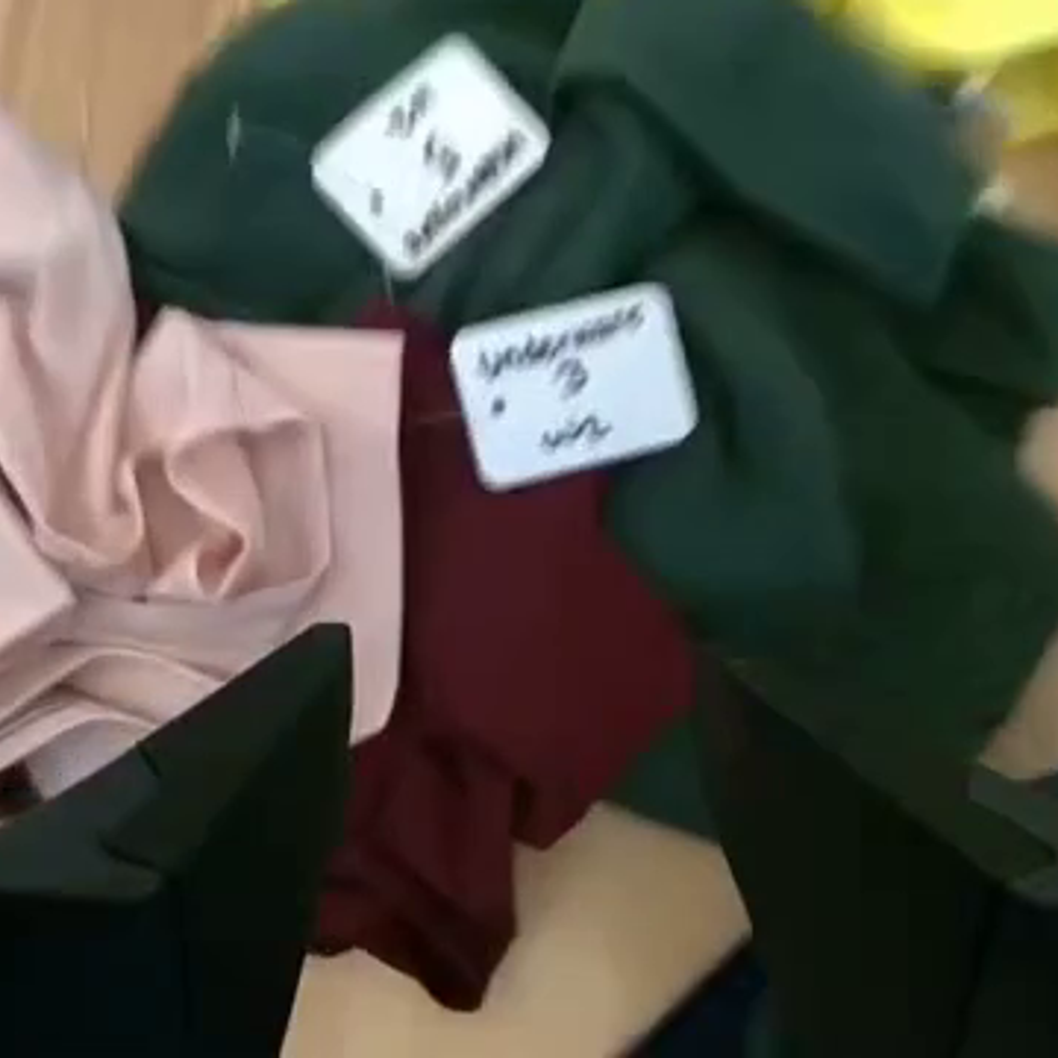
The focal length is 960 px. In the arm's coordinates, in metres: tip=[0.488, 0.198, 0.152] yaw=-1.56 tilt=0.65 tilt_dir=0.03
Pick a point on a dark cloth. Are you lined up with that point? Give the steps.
Dark cloth: pixel (545, 680)
Spot straight below the gripper: (491, 754)
Error right in the picture: about 0.012 m
Error up in the picture: about 0.016 m
Picture right, in the arm's axes = (cos(yaw), sin(yaw)) = (cos(-1.56), sin(-1.56)) = (0.011, -1.000)
Picture up, in the arm's axes = (-sin(yaw), cos(yaw)) = (1.000, 0.011)
Move = error right * picture right + error up * picture up = 0.012 * (0.011, -1.000) + 0.016 * (1.000, 0.011) = (0.016, -0.012) m
New position = tip + move = (0.488, 0.198) + (0.016, -0.012) = (0.504, 0.186) m
Length of the move = sqrt(0.016^2 + (-0.012)^2) = 0.02000 m
Lined up (within 0.02 m)? 0.02000 >= 0.02, so no
